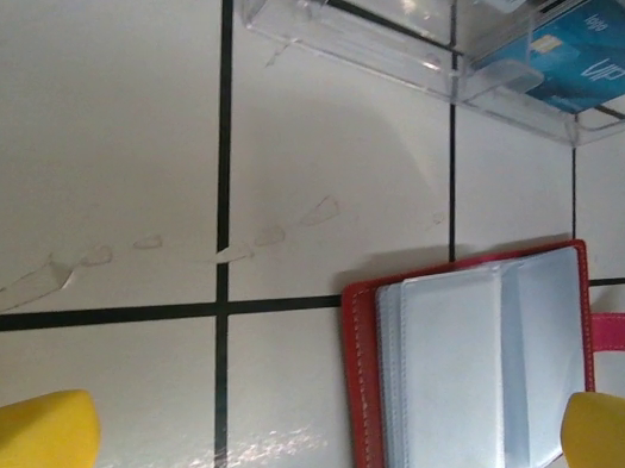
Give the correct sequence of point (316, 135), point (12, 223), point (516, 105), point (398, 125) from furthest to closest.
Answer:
point (516, 105) > point (398, 125) > point (316, 135) > point (12, 223)

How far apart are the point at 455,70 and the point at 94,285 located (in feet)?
0.52

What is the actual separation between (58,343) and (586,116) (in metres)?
0.27

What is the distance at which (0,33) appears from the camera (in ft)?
0.35

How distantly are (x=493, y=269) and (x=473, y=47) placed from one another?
0.09 metres

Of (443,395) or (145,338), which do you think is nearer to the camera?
(145,338)

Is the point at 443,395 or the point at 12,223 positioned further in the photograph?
the point at 443,395

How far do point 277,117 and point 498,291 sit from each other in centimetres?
11.1

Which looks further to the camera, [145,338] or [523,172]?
[523,172]

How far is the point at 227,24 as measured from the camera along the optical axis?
0.14m

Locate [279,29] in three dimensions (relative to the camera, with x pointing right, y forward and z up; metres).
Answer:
(-0.010, 0.146, 0.063)

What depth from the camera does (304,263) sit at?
0.15 meters

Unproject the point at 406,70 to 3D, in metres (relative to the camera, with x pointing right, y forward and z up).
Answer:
(0.035, 0.177, 0.061)

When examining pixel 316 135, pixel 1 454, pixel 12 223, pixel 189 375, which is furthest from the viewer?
pixel 316 135

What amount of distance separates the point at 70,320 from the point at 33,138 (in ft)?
0.14

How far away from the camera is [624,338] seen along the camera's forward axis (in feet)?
0.81

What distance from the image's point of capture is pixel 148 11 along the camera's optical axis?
0.12 m

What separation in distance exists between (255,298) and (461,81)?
12.6 cm

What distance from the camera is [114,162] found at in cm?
11.9

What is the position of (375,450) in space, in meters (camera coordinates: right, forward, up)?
(0.021, 0.157, -0.073)

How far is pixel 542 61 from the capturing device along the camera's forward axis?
0.19 m

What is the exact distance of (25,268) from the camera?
0.11 meters

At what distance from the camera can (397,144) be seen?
174mm
